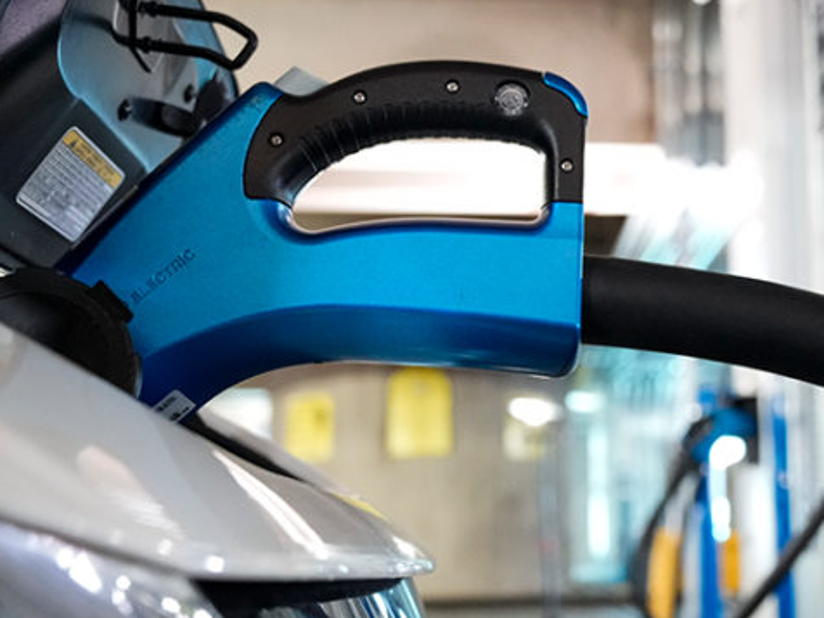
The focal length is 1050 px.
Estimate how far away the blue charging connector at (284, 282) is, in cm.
45.2
